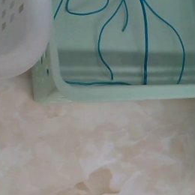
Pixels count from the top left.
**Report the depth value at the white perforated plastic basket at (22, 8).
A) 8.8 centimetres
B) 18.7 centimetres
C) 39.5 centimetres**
B) 18.7 centimetres

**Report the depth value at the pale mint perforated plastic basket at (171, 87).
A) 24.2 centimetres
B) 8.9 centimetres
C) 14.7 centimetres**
A) 24.2 centimetres

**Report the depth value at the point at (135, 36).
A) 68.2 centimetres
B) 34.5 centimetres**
B) 34.5 centimetres

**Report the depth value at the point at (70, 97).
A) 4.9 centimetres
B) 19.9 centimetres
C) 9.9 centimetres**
B) 19.9 centimetres

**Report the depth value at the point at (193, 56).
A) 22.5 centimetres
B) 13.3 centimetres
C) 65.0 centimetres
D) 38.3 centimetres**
D) 38.3 centimetres

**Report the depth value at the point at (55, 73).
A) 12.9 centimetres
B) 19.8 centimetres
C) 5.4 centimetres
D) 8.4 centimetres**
B) 19.8 centimetres

